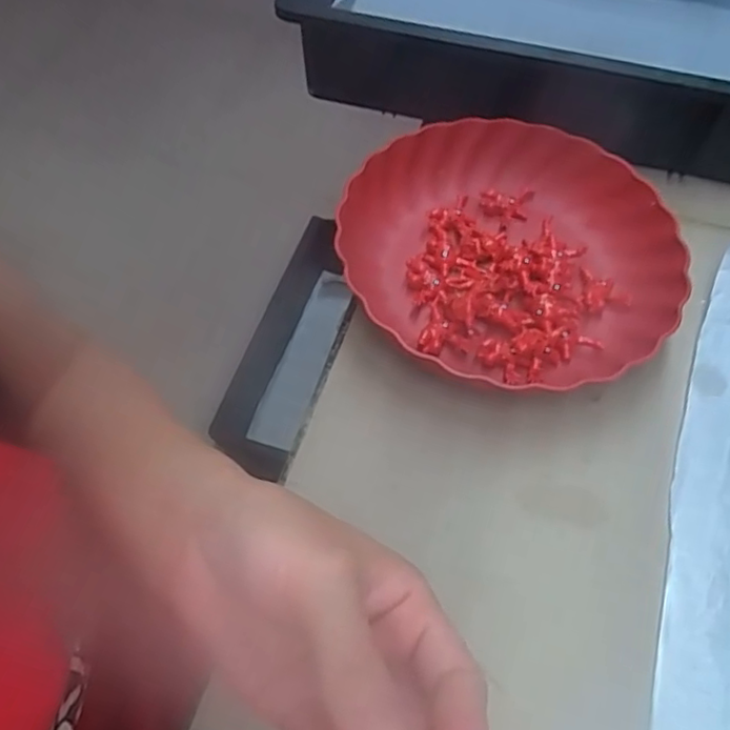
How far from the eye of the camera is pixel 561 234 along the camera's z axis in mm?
520

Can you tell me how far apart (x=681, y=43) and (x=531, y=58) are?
0.938 feet

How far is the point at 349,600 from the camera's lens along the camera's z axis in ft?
0.657

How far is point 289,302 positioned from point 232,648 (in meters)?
1.276

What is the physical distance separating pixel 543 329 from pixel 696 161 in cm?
23.3

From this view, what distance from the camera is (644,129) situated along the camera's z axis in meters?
0.523

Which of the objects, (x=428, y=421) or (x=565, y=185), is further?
(x=565, y=185)

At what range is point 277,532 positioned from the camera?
21.1cm

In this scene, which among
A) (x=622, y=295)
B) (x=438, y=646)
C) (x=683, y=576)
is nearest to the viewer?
(x=438, y=646)

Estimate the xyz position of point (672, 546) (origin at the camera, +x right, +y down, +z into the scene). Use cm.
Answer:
(18.7, 11.0, 39.1)

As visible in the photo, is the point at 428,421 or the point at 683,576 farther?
the point at 428,421

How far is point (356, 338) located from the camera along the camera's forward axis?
461mm

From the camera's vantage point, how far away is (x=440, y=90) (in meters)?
0.540

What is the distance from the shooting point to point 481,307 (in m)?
0.447

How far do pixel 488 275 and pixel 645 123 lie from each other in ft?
0.628

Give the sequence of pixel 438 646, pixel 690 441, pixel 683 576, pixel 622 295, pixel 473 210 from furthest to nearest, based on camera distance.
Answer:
pixel 473 210 → pixel 622 295 → pixel 690 441 → pixel 683 576 → pixel 438 646

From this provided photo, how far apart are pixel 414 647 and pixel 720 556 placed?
0.256 meters

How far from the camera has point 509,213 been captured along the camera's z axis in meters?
0.510

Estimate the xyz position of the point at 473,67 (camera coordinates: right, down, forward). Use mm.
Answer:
(87, -237, 511)

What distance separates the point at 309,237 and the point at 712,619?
3.609ft

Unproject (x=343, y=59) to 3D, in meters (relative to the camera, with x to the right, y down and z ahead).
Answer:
(-0.018, -0.257, 0.537)

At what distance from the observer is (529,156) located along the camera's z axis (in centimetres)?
51.4

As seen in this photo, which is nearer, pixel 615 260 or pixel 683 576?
pixel 683 576
